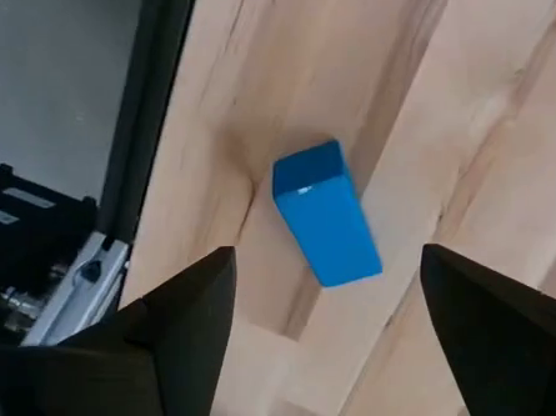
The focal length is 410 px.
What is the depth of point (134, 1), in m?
0.64
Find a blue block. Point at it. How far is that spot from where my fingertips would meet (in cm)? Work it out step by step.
Where the fingertips would meet: at (334, 261), depth ≈ 10.9 cm
Blue block: at (324, 214), depth ≈ 16.4 cm
Ahead = object depth − fingertip depth = 16.4 − 10.9 = 5.5 cm
Right of the fingertips ≈ 0.1 cm
Down from the fingertips ≈ -1.0 cm
Distance = √(ahead² + right² + down²) = √(5.5² + 0.1² + (-1.0)²) = 5.6 cm
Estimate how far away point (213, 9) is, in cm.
16.6
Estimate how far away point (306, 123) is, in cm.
17.3
